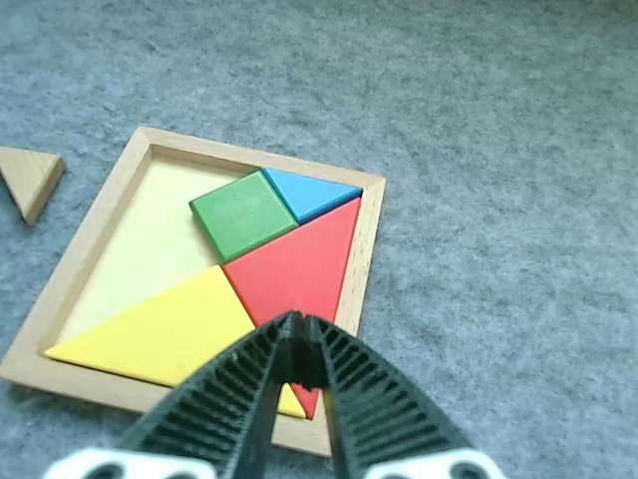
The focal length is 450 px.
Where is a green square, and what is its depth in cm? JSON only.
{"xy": [242, 215], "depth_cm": 19.2}
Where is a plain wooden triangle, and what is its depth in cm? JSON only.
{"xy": [32, 174], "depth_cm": 19.6}
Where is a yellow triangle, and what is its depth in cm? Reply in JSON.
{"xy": [158, 341], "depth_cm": 16.2}
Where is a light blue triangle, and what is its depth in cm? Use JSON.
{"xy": [309, 197], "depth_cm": 19.9}
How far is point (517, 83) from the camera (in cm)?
25.8
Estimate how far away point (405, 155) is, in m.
0.226
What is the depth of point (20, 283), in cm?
18.1
